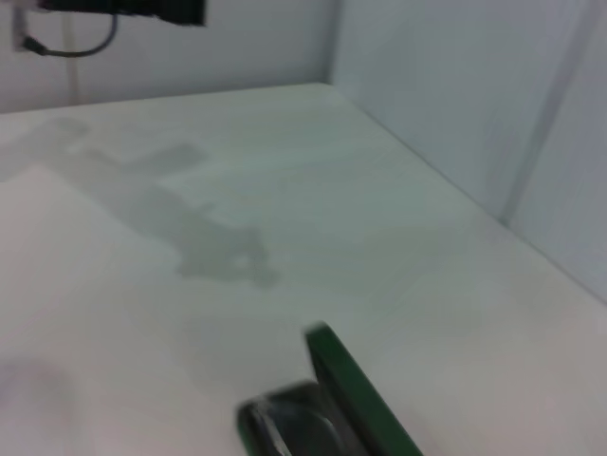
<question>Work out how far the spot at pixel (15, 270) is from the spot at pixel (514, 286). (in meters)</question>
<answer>They're about 0.459 m apart.</answer>
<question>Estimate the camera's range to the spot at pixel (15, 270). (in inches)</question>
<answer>It's roughly 19.7 in from the lens.</answer>
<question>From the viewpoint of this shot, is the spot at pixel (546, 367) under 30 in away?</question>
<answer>Yes</answer>
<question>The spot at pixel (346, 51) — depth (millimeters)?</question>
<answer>The spot at pixel (346, 51) sits about 827 mm away.</answer>
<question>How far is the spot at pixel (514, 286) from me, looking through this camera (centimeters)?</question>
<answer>Around 56.5 cm.</answer>
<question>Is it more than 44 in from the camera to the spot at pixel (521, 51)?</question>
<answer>No</answer>
